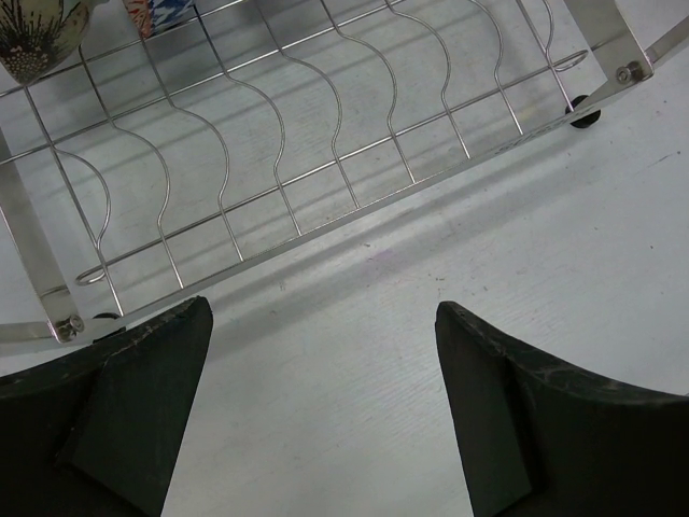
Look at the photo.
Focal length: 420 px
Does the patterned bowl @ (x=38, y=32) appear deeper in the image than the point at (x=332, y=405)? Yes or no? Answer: No.
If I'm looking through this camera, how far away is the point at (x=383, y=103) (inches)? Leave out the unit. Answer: 12.3
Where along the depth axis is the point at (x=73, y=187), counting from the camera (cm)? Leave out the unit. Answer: 29.6
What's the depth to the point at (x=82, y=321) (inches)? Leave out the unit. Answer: 9.1
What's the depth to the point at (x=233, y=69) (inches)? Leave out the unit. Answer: 12.1
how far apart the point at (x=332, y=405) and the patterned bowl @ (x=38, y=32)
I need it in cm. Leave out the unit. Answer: 27.0
